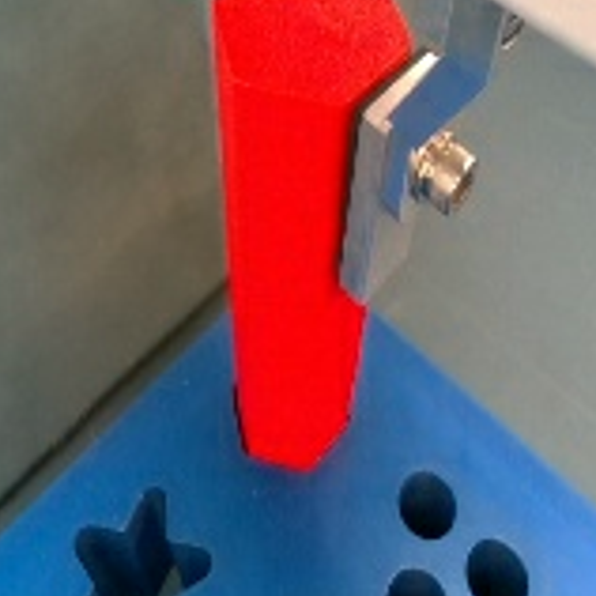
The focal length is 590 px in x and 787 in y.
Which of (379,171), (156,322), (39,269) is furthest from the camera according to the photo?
(156,322)

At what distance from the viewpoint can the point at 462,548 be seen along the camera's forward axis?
18.4cm

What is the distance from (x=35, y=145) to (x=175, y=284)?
8.0 cm

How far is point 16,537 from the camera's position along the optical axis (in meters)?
0.19

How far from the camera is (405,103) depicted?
0.11 m

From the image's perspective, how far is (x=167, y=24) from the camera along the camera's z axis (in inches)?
11.46

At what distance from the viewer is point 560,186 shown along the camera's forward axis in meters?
0.35

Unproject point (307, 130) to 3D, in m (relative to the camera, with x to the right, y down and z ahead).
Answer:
(0.002, -0.024, 0.116)

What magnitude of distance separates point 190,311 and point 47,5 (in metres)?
0.12

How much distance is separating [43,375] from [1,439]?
0.086 feet

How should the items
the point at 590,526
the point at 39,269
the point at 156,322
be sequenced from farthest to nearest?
the point at 156,322, the point at 39,269, the point at 590,526

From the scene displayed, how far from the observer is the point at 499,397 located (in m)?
0.28

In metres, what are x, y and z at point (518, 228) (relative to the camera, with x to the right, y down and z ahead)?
(0.121, -0.029, 0.330)

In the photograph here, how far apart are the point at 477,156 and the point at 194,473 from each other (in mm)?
242

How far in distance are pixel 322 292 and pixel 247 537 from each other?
77 millimetres

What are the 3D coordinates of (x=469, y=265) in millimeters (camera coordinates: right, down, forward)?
(90, -13, 317)

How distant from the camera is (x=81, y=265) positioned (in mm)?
265

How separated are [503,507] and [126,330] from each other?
0.573ft

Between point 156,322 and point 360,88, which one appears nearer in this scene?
point 360,88

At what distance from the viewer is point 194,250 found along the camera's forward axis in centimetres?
29.6

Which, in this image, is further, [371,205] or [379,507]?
[379,507]

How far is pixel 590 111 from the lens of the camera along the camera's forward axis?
0.38 metres
